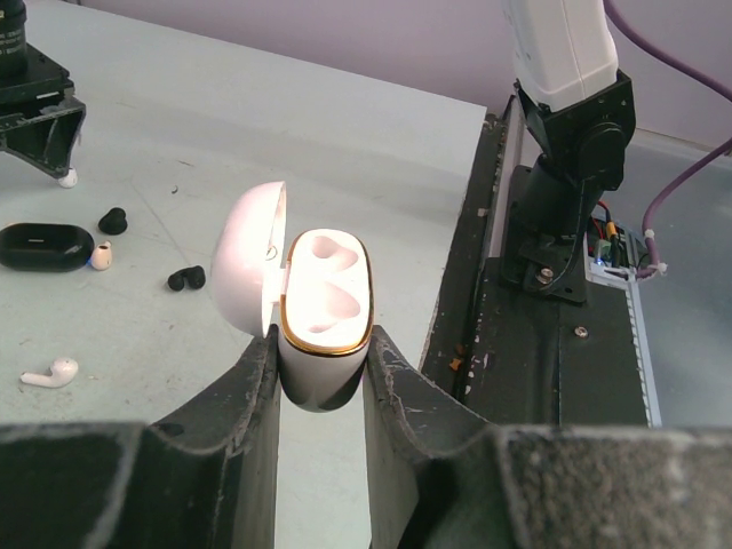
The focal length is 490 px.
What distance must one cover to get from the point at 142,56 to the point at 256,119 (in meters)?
0.223

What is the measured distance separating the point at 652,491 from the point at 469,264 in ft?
1.369

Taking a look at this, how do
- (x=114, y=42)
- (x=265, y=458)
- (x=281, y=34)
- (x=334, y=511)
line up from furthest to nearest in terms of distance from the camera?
(x=281, y=34)
(x=114, y=42)
(x=334, y=511)
(x=265, y=458)

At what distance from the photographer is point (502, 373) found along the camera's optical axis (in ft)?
1.131

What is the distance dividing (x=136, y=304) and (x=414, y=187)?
0.292 meters

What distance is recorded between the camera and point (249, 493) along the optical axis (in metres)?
0.072

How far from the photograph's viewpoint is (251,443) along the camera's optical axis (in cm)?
7.2

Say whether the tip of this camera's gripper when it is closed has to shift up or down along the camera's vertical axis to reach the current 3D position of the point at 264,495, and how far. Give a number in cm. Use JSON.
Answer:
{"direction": "down", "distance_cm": 2.3}

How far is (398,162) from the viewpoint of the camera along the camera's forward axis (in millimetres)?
537

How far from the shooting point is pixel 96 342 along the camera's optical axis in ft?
1.012

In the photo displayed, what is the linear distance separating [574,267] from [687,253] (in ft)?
0.482

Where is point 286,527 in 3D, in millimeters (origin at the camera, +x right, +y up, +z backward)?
(-41, -130, -249)

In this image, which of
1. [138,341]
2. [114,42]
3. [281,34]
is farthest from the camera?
[281,34]

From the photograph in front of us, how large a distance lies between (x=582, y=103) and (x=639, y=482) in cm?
37.7

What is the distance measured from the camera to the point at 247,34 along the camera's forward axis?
2.445 ft

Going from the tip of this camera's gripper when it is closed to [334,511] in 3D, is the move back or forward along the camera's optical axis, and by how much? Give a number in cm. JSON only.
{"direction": "forward", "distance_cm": 11.1}

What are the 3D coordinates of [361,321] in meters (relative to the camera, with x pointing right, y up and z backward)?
(-0.001, -0.011, -0.117)

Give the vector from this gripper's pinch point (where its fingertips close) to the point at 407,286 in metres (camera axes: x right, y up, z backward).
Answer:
(0.044, 0.008, -0.247)

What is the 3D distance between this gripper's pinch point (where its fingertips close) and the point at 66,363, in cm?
21.6

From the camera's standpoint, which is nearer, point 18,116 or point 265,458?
point 265,458

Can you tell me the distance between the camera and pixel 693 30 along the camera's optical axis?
0.608 metres

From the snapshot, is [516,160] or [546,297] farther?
[516,160]

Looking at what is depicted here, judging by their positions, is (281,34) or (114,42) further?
(281,34)

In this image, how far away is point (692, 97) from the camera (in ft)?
2.142

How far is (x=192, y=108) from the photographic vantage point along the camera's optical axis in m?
0.554

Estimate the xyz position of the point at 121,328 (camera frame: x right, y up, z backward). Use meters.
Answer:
(-0.164, -0.037, -0.320)

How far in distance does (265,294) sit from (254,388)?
0.025 meters
